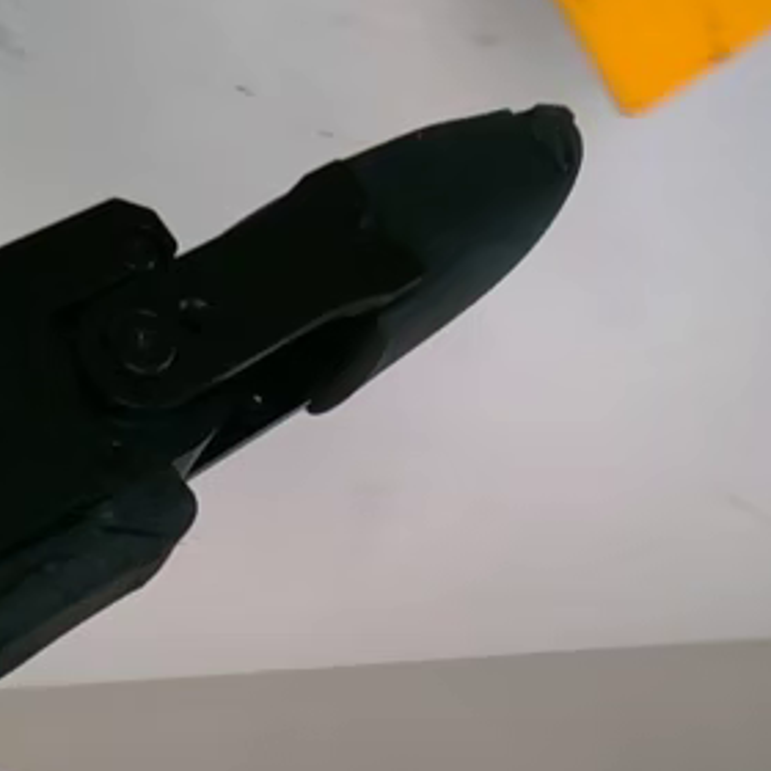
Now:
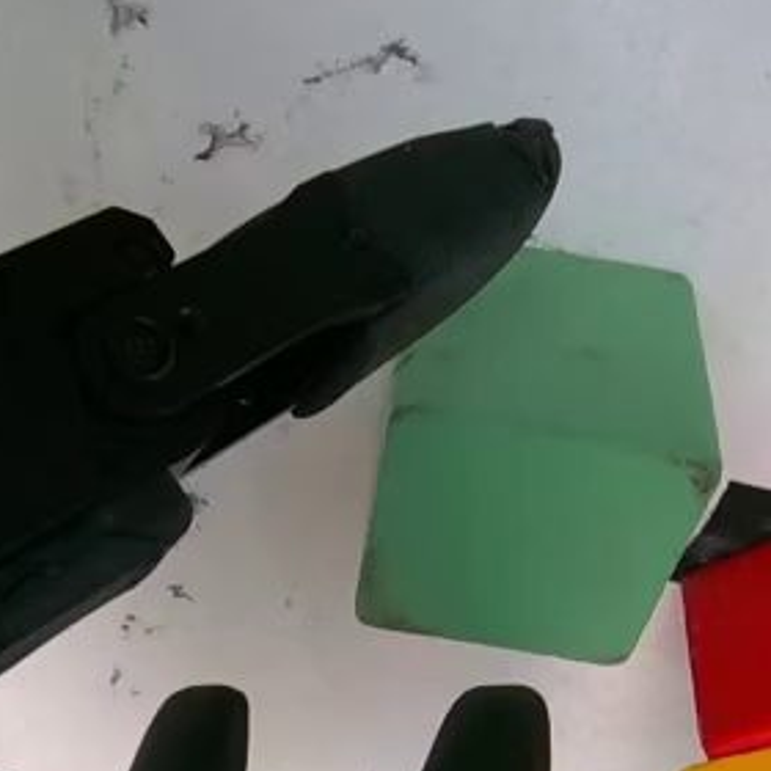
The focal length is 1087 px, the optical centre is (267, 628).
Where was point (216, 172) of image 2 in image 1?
out of view
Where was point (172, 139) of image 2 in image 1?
out of view
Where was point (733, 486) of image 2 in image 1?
out of view
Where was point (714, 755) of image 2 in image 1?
out of view
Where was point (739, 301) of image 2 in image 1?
out of view
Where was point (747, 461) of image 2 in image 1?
out of view
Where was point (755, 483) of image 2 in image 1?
out of view
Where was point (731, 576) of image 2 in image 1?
out of view
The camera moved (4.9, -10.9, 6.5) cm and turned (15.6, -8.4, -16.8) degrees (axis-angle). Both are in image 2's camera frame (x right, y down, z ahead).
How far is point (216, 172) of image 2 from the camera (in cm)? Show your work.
In image 1: out of view, so can't triangulate
Estimated depth ≈ 18.0 cm
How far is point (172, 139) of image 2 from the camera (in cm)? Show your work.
In image 1: out of view, so can't triangulate
Estimated depth ≈ 17.8 cm
